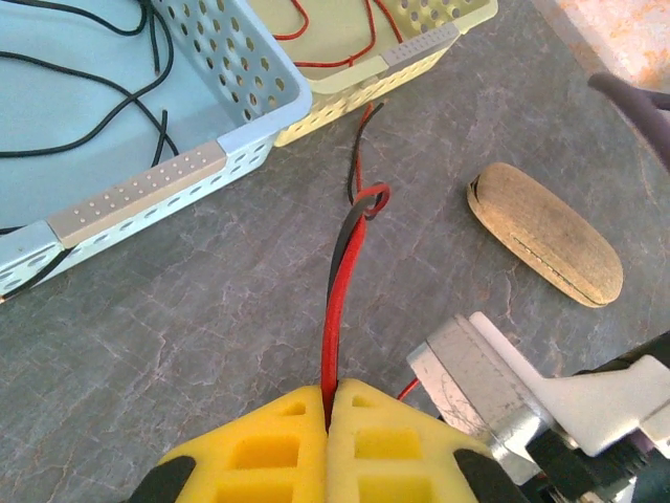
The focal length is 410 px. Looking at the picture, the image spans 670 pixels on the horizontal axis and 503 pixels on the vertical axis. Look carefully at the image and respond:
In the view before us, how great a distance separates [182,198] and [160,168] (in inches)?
2.54

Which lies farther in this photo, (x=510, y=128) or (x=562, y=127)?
(x=562, y=127)

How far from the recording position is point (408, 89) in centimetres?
37.8

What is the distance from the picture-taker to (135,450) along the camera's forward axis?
0.718 ft

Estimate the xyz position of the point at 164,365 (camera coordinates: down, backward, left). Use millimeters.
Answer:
(65, -236, 95)

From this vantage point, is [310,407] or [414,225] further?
[414,225]

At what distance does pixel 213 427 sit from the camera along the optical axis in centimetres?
23.6

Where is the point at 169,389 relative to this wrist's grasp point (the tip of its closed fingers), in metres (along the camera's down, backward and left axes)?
(0.043, -0.140, 0.093)

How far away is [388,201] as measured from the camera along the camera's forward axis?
13.03 inches

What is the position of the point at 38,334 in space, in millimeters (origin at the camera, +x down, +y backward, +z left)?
(44, -219, 157)

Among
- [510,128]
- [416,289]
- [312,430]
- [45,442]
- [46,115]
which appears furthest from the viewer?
[510,128]

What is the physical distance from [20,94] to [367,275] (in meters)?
0.249

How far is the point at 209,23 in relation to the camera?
25.4 centimetres

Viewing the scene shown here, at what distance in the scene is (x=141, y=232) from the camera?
10.01 inches

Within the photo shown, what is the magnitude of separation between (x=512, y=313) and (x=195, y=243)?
257mm

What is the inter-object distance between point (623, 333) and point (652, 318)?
0.170 feet

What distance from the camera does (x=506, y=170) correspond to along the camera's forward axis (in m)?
0.343

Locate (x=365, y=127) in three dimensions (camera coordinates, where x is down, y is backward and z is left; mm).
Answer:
(-105, -346, -30)

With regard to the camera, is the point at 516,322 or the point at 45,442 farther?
the point at 516,322

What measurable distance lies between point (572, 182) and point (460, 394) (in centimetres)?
39.1

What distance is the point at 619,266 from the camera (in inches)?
14.13

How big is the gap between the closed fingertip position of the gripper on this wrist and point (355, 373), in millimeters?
190

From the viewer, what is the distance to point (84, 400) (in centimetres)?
21.7

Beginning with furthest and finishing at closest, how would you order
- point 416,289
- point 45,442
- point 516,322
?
point 516,322 → point 416,289 → point 45,442

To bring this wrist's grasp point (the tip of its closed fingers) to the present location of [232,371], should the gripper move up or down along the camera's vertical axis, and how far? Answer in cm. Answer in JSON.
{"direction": "down", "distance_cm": 3.7}

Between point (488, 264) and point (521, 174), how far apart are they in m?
0.081

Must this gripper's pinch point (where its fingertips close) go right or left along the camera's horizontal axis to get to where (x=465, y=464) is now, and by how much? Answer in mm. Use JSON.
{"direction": "right", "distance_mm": 19}
